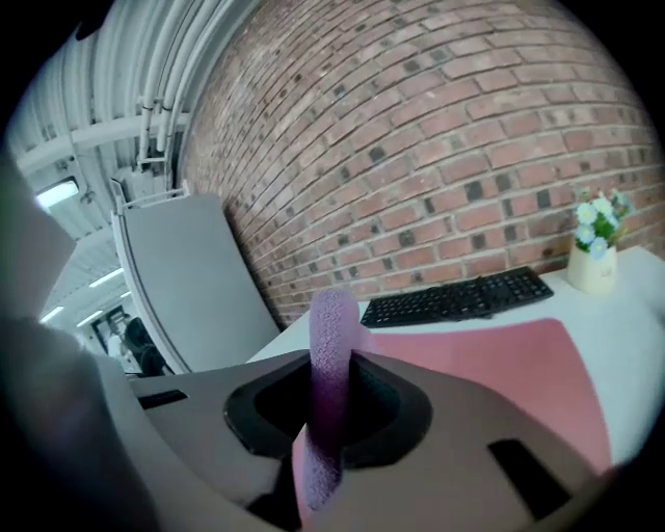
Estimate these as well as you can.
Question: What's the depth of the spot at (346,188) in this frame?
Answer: 42 centimetres

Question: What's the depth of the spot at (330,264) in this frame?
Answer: 57 centimetres

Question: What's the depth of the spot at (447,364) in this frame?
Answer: 19 centimetres

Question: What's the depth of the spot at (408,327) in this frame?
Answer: 32 centimetres

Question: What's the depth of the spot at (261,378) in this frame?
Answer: 6 centimetres

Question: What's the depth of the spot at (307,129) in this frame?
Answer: 40 centimetres

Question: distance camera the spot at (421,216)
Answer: 35 centimetres

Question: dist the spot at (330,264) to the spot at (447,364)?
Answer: 45 centimetres

